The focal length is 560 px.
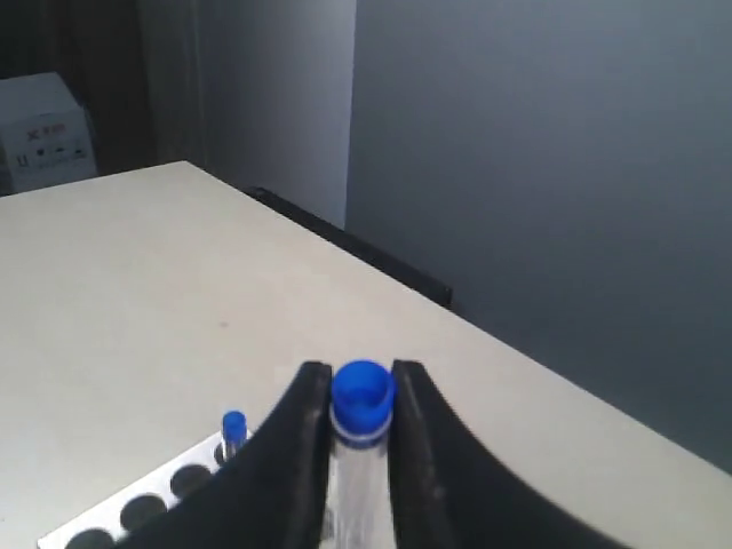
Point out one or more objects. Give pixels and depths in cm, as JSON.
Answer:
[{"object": "corner tube", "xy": [235, 429], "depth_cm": 27.9}, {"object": "rack", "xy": [127, 510], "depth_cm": 27.1}]

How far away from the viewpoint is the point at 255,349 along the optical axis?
519 millimetres

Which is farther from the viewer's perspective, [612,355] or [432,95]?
[432,95]

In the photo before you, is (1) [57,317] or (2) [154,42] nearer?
(1) [57,317]

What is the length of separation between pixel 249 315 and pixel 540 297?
48.8 cm

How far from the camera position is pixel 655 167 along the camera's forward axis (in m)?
0.69

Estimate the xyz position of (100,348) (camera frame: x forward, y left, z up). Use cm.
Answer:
(50.1, 23.3, -8.6)

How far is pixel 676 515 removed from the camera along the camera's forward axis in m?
0.41

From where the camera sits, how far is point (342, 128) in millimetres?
1125

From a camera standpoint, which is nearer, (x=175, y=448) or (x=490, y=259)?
(x=175, y=448)

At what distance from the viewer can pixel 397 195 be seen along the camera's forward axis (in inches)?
41.45

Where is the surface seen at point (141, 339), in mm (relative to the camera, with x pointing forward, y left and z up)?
(517, 203, -81)

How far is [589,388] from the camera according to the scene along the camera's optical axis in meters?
0.84

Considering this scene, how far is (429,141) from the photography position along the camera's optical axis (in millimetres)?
954

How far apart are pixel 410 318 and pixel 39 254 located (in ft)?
1.36

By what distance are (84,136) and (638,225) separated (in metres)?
1.38

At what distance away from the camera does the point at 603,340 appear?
0.80m

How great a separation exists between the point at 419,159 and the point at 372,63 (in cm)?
19.5
